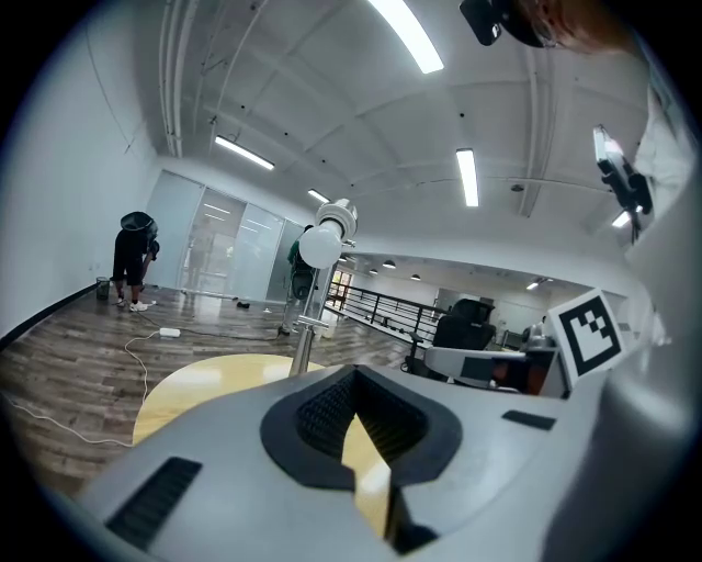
**the point at (275, 278) or the point at (499, 279) nearer to camera**
The point at (275, 278), by the look of it.

**In terms of depth, which comes first from the camera: the point at (244, 261) or the point at (207, 353)?**
It's the point at (207, 353).

**How far does the camera sit from the point at (340, 133) (m)? Round it.**
2.6m, roughly.

**How far is the point at (441, 168) from the point at (244, 261) (m)? Round it.**
Around 5.0m, point to point.

**What's the camera's distance to the point at (439, 179) (m)? Round it.**
The point at (439, 179) sits about 3.1m away.

